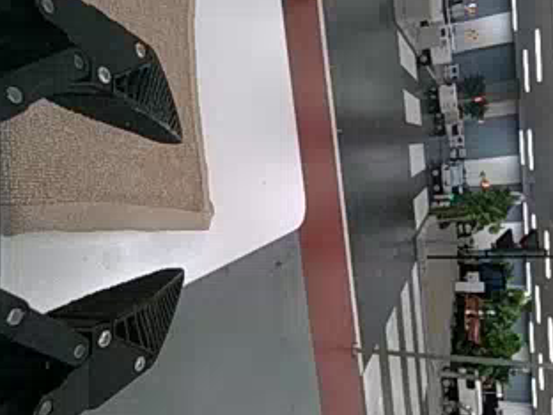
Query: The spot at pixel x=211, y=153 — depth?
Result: 38.5 cm
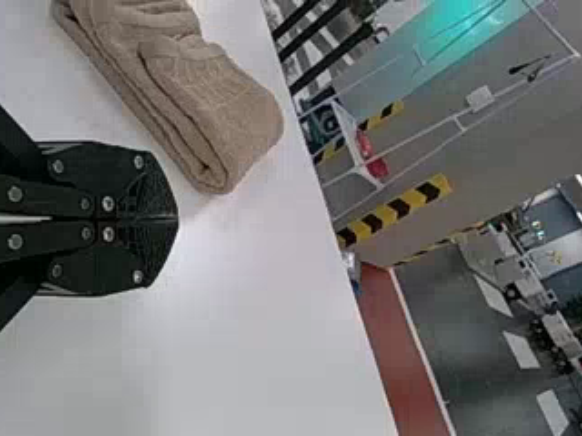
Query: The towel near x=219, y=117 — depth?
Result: 34.8 cm
